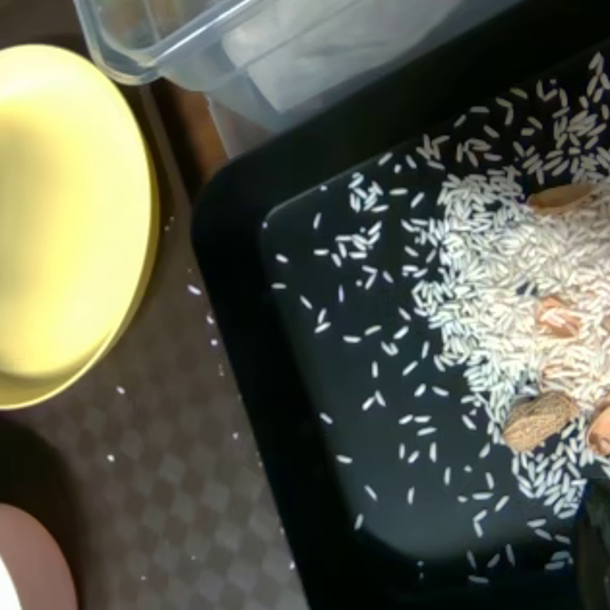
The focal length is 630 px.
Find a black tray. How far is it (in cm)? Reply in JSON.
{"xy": [397, 601], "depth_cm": 23.8}
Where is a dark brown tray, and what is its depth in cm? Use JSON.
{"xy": [126, 465], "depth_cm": 29.8}
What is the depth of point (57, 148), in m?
0.322
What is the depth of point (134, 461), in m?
0.296
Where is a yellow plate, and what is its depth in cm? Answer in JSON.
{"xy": [22, 213], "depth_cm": 33.2}
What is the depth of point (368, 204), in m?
0.251
